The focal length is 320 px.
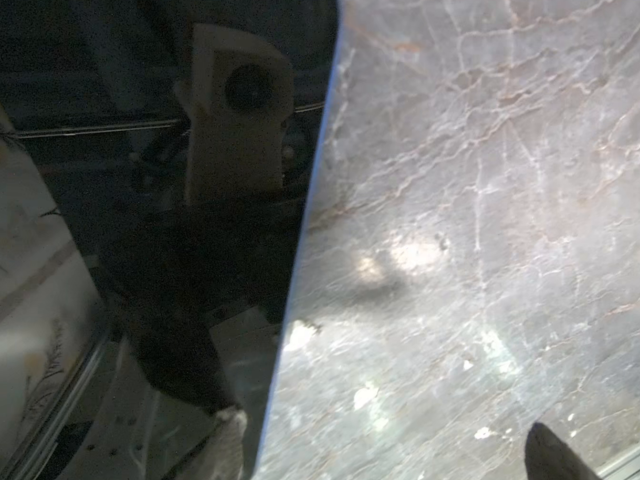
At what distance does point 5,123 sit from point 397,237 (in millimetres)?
92

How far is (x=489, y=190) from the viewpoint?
103 millimetres

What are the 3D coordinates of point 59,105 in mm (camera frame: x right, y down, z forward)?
(-51, -25, 79)

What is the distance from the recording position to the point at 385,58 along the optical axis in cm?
8.3

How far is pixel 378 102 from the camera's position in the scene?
0.09m

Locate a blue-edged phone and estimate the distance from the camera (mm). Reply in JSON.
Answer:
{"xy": [138, 218], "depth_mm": 88}

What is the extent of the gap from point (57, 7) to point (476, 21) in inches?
3.68

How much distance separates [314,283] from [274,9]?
6.6 cm

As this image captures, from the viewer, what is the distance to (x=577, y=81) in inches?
3.77

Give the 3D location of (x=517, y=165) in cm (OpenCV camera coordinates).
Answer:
(7.0, -2.5, 10.2)

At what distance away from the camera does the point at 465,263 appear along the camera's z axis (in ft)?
0.37

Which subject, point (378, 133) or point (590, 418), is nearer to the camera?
point (378, 133)

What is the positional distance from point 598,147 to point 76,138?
6.35 inches

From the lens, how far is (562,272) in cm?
12.6

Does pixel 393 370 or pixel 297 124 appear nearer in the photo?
pixel 297 124

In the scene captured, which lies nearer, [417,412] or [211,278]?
[211,278]

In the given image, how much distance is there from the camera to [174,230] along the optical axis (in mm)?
90

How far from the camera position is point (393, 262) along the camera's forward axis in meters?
0.10
